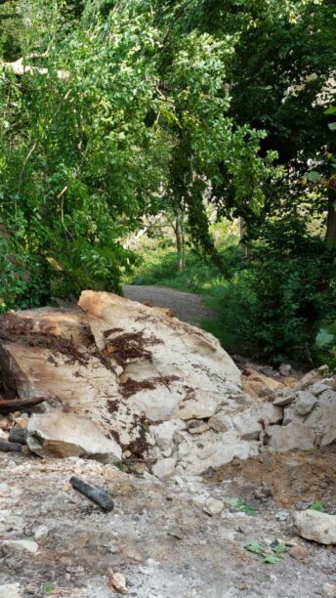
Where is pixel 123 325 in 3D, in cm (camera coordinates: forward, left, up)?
(587, 43, -26)

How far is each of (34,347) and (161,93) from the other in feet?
15.3

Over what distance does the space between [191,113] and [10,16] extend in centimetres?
703

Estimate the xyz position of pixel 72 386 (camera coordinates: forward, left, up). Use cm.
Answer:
(496, 78, -72)

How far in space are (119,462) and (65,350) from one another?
51.9 inches

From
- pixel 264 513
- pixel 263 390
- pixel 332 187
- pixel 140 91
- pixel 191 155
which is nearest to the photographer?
pixel 264 513

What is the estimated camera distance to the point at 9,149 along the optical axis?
264 inches

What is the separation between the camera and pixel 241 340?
9938 millimetres

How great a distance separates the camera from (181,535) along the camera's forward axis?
3282 millimetres

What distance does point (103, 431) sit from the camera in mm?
4541

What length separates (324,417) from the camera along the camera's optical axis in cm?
466

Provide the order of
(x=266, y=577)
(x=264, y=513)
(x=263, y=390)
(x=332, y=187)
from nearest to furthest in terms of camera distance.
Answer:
(x=266, y=577) → (x=264, y=513) → (x=332, y=187) → (x=263, y=390)

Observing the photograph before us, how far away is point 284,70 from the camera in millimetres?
10441

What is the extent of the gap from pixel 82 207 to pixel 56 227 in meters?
0.35

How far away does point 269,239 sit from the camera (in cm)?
993

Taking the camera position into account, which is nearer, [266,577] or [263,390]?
[266,577]

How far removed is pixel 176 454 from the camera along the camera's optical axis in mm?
4617

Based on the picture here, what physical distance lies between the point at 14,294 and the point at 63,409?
203cm

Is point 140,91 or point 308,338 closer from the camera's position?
point 140,91

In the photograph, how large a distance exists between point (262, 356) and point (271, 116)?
3.77 meters

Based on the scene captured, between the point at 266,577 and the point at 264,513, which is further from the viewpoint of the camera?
the point at 264,513

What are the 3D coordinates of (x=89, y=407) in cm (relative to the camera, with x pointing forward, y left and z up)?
(481, 63, -87)

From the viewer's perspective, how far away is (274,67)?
1041 centimetres
